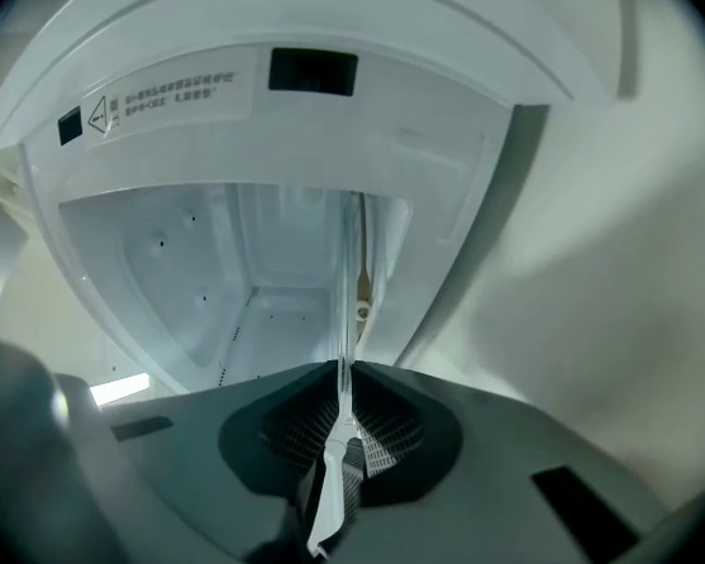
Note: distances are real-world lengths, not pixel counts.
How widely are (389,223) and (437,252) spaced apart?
23 mm

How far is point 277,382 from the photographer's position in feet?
0.253

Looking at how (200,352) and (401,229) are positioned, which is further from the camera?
(200,352)

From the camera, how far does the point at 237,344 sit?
0.921ft

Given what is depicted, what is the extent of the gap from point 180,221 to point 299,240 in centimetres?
20.1

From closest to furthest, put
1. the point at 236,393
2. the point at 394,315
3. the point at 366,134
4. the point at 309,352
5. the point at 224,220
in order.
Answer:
the point at 366,134, the point at 236,393, the point at 394,315, the point at 224,220, the point at 309,352

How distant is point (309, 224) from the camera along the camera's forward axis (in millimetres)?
325

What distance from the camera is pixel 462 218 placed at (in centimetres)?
6.3

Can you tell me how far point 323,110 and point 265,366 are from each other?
12.59 inches

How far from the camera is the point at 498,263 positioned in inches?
3.00

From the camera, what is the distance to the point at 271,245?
338mm

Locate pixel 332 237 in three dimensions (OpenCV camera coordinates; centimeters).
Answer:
(-3.8, -8.4, 34.8)

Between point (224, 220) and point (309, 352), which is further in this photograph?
point (309, 352)

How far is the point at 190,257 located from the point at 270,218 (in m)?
0.149

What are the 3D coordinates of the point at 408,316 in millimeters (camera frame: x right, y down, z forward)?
(29, 18, 98)

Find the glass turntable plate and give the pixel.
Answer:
[347,295]

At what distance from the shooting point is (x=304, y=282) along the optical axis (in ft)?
1.317

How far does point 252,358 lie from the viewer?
275mm
